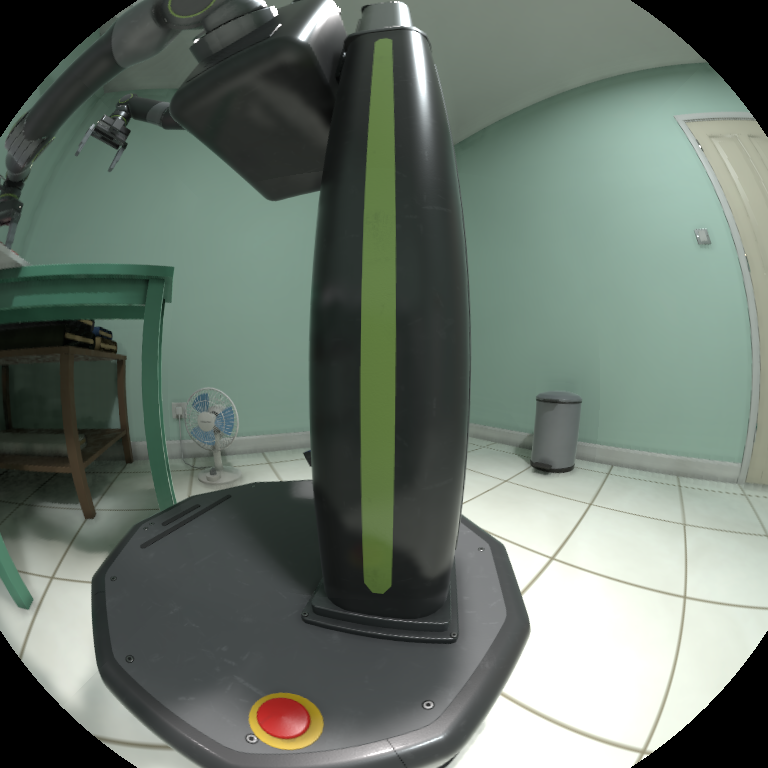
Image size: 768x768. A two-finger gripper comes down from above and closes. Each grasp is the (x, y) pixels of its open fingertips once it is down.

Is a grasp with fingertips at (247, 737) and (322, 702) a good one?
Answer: Yes

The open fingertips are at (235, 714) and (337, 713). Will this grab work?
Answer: Yes

